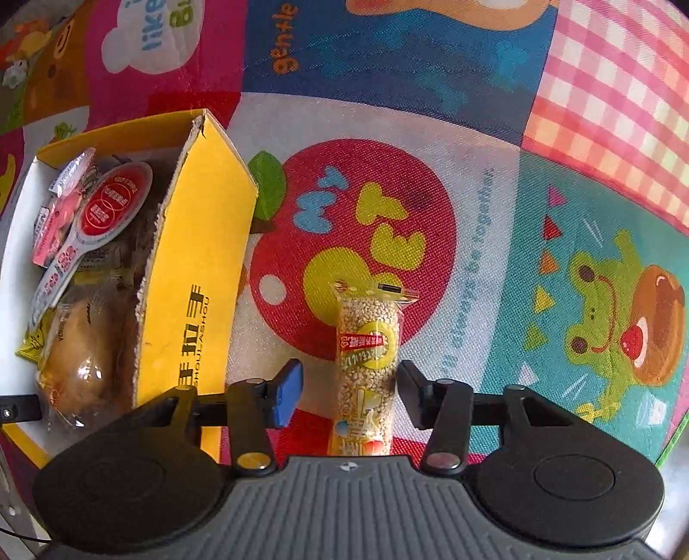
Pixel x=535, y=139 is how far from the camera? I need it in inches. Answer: 7
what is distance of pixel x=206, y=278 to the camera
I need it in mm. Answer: 138
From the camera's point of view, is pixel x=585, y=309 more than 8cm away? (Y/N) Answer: Y.
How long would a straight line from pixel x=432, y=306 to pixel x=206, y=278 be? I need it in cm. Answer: 12
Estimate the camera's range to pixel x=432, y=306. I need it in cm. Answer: 17
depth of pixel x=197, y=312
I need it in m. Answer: 0.13
